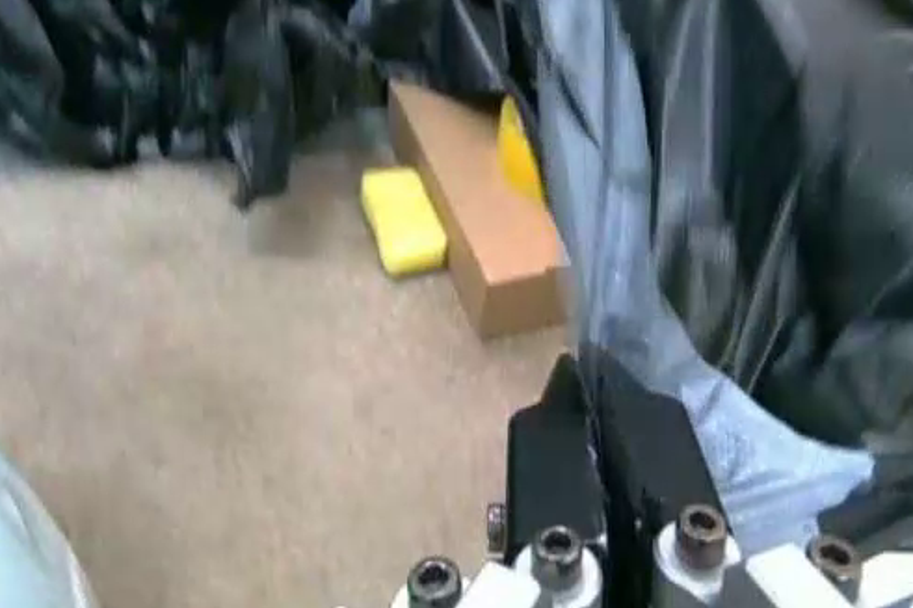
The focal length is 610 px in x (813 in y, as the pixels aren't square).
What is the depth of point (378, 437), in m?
0.528
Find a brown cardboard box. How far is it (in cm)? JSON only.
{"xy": [482, 209], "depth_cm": 64.2}
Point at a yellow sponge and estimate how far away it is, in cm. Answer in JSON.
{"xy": [404, 225], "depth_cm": 64.1}
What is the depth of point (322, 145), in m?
0.721
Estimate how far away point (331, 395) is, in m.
0.538
